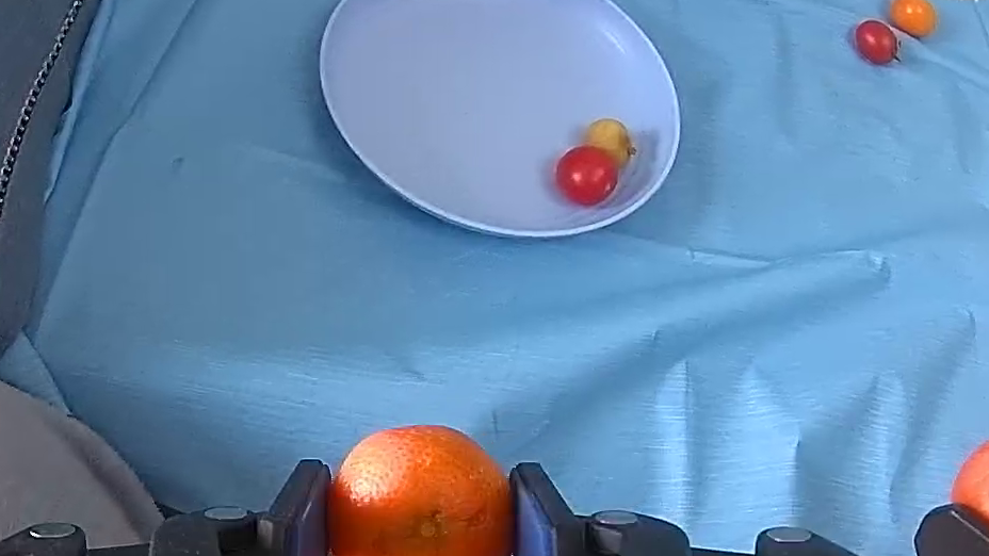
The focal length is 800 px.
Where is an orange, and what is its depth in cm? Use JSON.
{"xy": [420, 507], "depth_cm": 13.5}
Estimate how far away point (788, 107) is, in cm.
45.8
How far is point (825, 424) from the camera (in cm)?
36.2
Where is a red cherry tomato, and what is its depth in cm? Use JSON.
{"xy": [585, 170], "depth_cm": 38.5}
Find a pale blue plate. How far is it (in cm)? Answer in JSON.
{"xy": [467, 69], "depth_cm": 42.2}
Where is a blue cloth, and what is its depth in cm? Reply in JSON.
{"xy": [870, 272], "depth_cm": 39.3}
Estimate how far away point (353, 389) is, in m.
0.338
